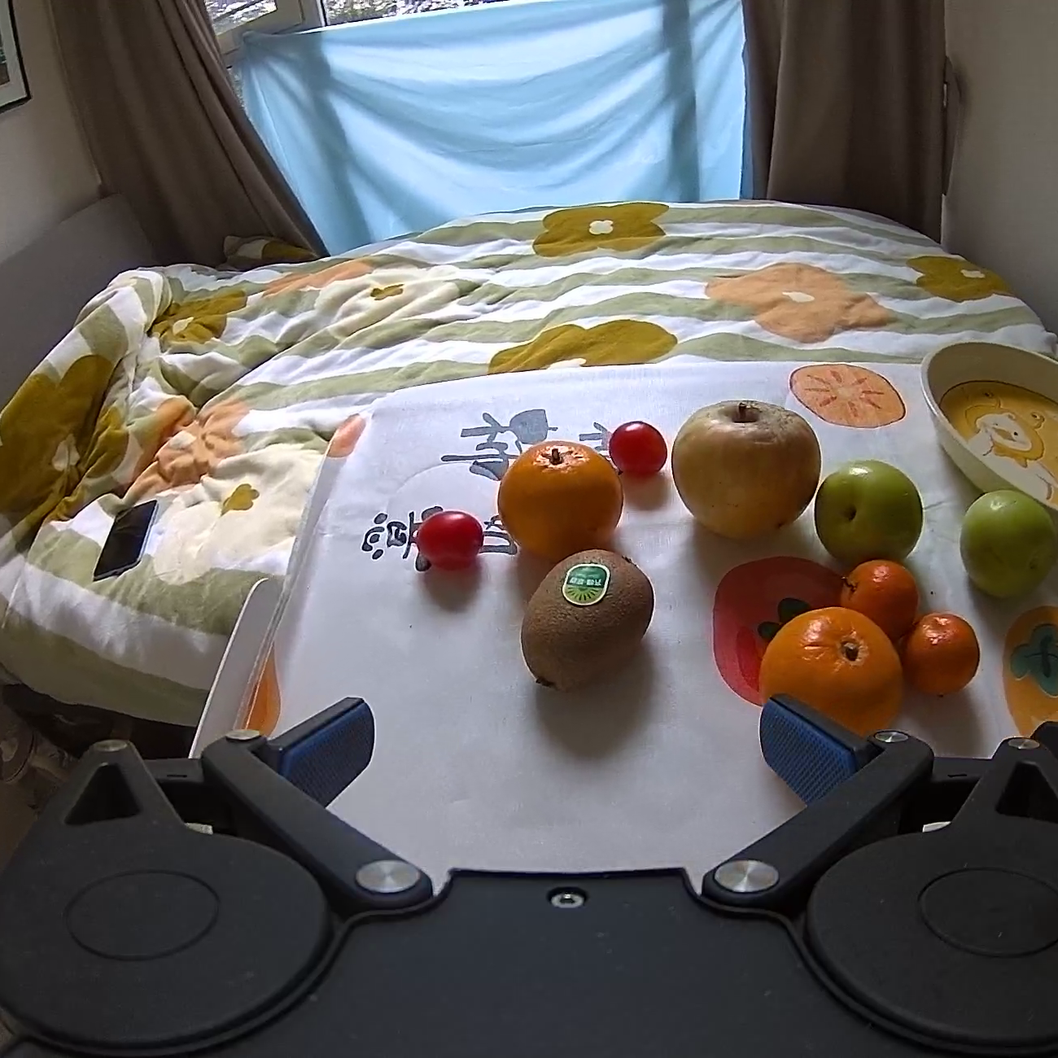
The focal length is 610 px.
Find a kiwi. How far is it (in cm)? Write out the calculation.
Pixel: (586, 619)
Endpoints: (544, 685), (625, 556)
Size in pixels = sqrt((625 - 544)^2 + (685 - 556)^2) = 152 px
Physical size ≈ 6.2 cm
Depth = focal length * physical size / size in pixels = 610 * 6.2 / 152 = 24.9 cm
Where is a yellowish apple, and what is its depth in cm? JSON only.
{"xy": [745, 469], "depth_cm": 25.7}
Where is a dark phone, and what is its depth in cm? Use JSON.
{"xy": [126, 539], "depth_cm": 64.4}
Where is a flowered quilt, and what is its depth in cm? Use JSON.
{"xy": [496, 310], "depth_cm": 92.7}
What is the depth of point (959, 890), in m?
0.051
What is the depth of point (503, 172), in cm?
134.2
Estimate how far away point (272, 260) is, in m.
1.343
